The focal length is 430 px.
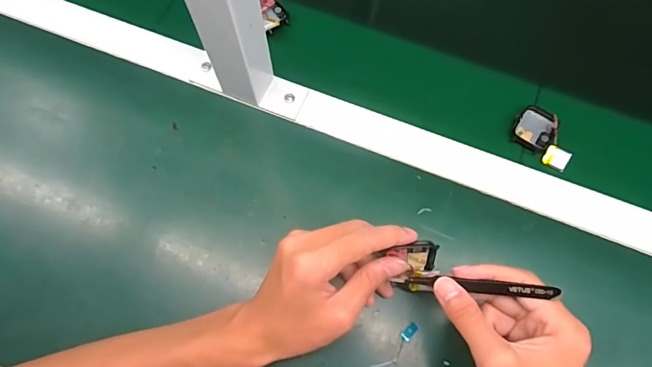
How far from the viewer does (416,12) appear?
0.894m

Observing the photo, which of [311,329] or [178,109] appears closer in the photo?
[311,329]

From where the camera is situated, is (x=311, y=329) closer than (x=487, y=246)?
Yes

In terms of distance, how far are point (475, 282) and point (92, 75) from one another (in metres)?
0.416

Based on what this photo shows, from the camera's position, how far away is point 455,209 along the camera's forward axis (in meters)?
0.396

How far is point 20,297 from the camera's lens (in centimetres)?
36.8

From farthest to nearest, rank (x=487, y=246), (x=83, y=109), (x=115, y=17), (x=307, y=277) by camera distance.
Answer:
(x=115, y=17) → (x=83, y=109) → (x=487, y=246) → (x=307, y=277)

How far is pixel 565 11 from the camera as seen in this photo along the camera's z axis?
0.785 m

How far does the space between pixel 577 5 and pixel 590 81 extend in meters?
0.140

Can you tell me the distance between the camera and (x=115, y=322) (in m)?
0.370

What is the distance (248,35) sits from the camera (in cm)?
34.5

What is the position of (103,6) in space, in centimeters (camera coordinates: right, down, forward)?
(-29.3, -23.3, 56.1)

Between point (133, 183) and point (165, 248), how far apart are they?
0.243 feet

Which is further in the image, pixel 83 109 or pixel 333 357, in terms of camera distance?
pixel 83 109

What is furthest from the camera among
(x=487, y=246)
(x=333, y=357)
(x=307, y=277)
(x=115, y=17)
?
(x=115, y=17)

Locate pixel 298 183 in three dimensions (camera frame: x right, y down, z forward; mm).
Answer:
(-26, 0, 402)

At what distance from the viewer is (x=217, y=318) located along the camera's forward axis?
330 millimetres

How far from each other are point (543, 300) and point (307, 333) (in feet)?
0.543

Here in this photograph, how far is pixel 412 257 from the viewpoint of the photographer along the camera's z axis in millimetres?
347

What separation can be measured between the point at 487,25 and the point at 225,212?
71.9 cm

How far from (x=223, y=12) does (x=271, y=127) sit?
129 mm

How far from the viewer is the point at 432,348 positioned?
35.9cm

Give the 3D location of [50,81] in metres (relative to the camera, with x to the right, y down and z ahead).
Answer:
(-0.282, -0.104, 0.435)
